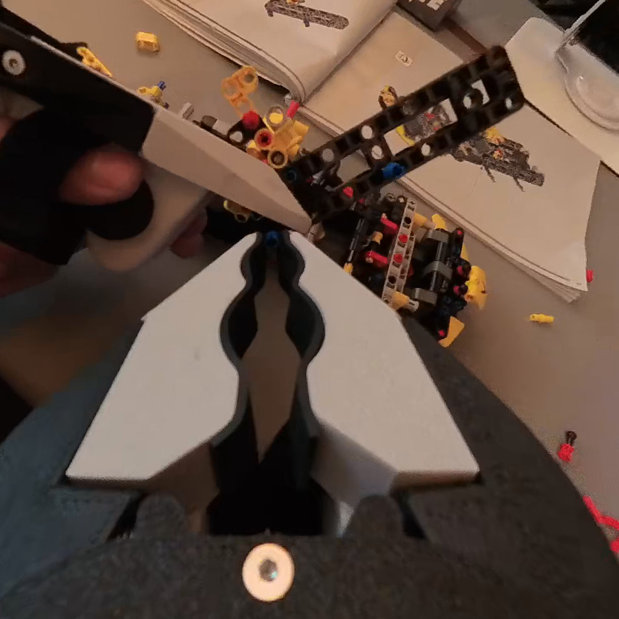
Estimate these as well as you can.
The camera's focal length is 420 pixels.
[request] I need to know which is nearer the camera, the spot at (567, 314) or the spot at (42, 236).
[reply] the spot at (42, 236)
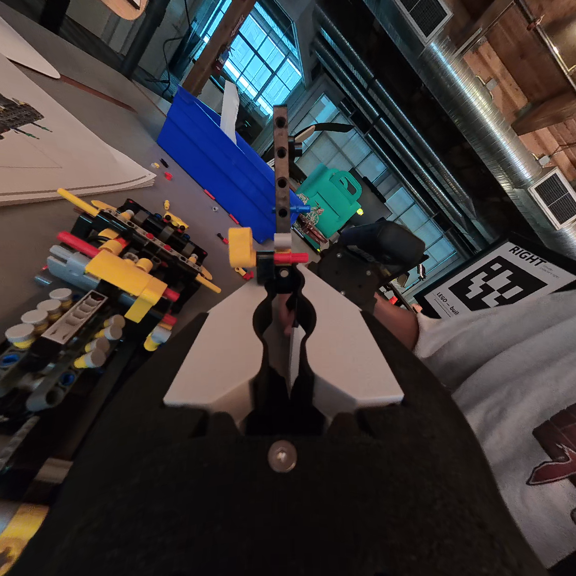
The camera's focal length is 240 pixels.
[request] I need to know which is nearer the camera, the spot at (69, 25) or the spot at (352, 71).
[reply] the spot at (69, 25)
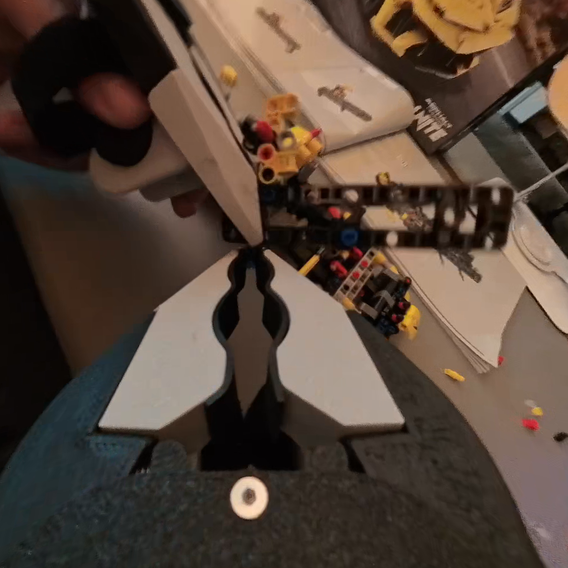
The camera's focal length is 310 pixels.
[request] I need to know which is nearer the camera, the spot at (72, 556) or the spot at (481, 296).
[reply] the spot at (72, 556)
